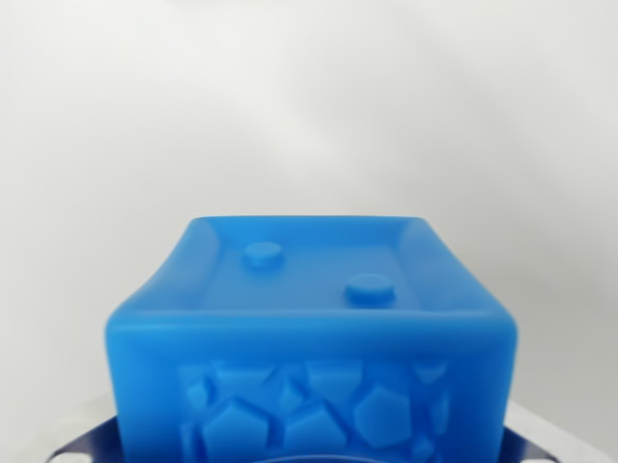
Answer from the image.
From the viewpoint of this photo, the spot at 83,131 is 23.3 centimetres away.
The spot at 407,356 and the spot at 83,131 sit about 21.5 centimetres from each other.
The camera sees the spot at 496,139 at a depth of 23.5 centimetres.
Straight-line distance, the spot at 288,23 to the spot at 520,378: 22.2 centimetres.
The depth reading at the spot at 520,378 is 27.3 centimetres.
